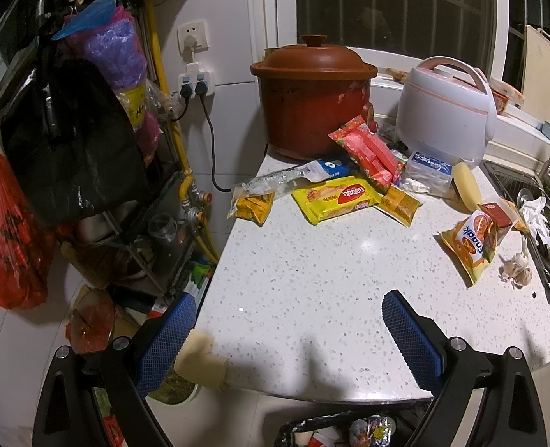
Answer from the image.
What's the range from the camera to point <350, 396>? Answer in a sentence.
From the look of it, point <350, 396> is 176 mm from the camera.

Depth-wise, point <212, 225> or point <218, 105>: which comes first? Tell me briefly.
Depth-wise, of point <212, 225> and point <218, 105>, the nearer is point <218, 105>.

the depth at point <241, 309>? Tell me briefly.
The camera sees point <241, 309> at a depth of 256 mm.

